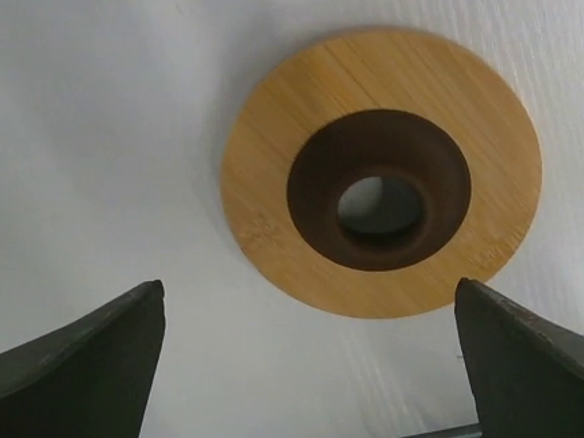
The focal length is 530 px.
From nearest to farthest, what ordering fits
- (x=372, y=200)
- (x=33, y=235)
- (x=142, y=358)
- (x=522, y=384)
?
(x=522, y=384), (x=142, y=358), (x=372, y=200), (x=33, y=235)

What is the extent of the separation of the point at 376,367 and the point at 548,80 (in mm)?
148

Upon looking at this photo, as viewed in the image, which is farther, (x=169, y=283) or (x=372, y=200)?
(x=169, y=283)

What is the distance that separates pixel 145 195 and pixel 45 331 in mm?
101

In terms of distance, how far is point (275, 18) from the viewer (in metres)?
0.174

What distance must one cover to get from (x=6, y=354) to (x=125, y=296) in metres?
0.037

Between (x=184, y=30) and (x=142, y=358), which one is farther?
(x=184, y=30)

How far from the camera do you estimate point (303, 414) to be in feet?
0.897

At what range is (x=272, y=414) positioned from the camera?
27.6 cm

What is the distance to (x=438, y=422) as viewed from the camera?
0.875ft

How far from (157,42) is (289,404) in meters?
0.185

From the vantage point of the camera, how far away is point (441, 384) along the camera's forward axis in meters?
0.252

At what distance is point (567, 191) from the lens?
19.3cm

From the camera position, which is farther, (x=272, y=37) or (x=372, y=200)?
(x=372, y=200)

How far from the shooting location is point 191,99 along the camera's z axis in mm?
192

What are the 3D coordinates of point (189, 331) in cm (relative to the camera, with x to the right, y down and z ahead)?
(-4.8, 5.4, 25.2)

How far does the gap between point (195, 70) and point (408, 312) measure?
12.9 cm

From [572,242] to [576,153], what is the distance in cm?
3.9

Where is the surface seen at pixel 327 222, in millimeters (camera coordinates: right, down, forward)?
(13, 1, 197)

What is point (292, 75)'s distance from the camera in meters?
0.177

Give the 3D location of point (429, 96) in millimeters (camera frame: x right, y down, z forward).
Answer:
(46, -41, 176)

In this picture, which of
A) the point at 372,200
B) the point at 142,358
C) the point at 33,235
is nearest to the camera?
the point at 142,358

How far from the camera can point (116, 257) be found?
234mm
